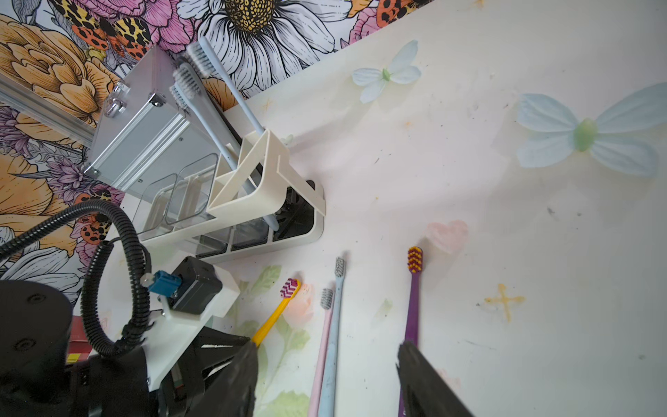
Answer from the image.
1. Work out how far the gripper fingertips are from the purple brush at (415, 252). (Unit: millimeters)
That's about 154 mm.
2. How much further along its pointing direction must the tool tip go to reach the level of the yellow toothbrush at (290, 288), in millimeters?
155 mm or so.
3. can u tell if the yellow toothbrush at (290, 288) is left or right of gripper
Left, I think.
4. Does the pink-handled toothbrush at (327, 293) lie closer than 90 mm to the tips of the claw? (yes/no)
No.
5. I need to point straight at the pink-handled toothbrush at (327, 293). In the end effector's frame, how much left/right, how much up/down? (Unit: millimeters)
Move the gripper 1 mm to the left and 96 mm down.
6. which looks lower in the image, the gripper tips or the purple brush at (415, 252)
The gripper tips are lower in the image.
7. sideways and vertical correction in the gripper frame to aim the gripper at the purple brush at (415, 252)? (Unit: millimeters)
The sideways and vertical offset from the gripper's axis to the purple brush at (415, 252) is 83 mm to the right and 40 mm down.
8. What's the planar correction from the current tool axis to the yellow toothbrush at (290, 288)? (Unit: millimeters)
Aligning the claw with the yellow toothbrush at (290, 288) in the end effector's frame takes 47 mm to the left and 111 mm down.
